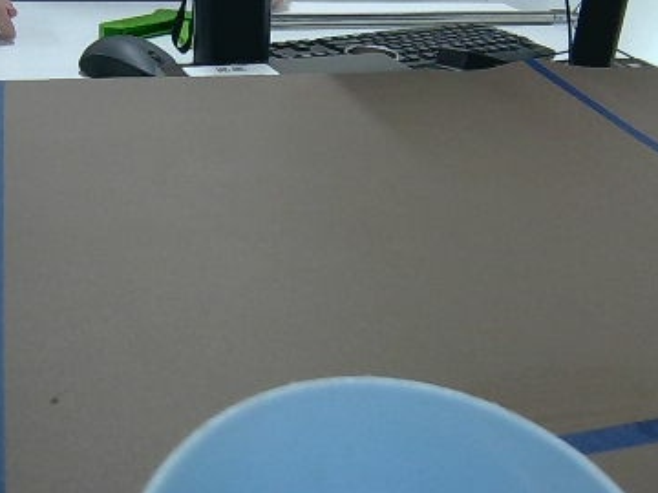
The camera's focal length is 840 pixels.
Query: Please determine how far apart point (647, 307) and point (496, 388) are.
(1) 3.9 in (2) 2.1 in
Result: 1
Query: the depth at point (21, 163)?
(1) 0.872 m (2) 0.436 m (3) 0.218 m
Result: 2
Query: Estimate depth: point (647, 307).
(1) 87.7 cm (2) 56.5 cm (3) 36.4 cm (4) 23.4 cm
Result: 3
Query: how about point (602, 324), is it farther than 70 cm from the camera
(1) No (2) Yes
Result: 1
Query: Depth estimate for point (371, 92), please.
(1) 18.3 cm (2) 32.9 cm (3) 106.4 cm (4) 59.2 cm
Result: 4
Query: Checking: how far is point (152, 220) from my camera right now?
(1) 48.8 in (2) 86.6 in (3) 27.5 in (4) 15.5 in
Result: 4
